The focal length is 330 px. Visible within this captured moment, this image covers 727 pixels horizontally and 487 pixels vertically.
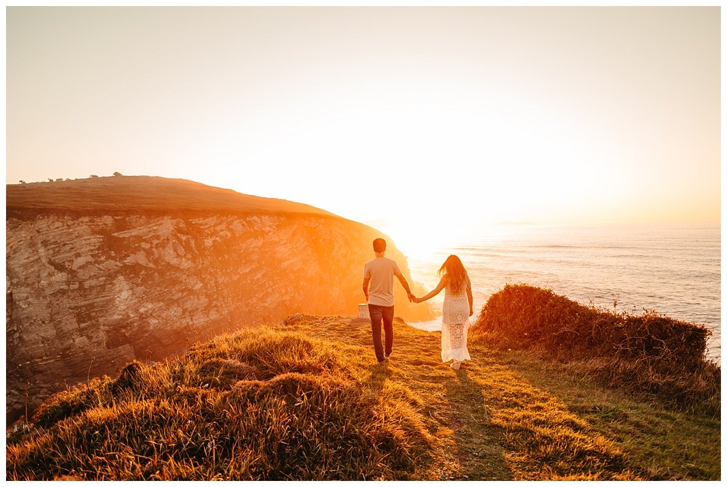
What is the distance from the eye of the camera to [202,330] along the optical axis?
28766 mm

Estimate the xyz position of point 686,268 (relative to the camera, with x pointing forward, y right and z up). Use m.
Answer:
(43.47, 41.92, -3.23)

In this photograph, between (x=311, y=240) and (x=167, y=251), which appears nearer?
(x=167, y=251)

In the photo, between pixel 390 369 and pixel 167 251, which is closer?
pixel 390 369

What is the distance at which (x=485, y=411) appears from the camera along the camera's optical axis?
569 cm

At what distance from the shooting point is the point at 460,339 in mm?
7832

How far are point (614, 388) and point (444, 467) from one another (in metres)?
5.11

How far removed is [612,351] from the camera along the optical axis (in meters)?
7.89

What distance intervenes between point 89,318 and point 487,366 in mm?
28352

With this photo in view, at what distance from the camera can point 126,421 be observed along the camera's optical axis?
437 centimetres

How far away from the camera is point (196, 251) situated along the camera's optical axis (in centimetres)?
3231

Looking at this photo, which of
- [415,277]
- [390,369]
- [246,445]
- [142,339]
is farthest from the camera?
[415,277]

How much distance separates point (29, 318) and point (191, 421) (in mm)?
27850

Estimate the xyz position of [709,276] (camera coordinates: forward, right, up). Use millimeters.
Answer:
(38250, 39585, -3740)

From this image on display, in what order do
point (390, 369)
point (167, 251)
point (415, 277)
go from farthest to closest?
point (415, 277) > point (167, 251) > point (390, 369)

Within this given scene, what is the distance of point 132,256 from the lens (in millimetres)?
28844

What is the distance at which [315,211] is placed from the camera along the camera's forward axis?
162ft

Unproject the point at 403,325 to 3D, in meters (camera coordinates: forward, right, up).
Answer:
(12.55, 1.49, -3.09)

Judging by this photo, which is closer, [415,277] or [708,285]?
[708,285]

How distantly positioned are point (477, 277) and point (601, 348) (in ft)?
151

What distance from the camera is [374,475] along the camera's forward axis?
394 centimetres

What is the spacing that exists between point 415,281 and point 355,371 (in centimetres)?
5411

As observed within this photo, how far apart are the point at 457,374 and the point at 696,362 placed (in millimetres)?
5006
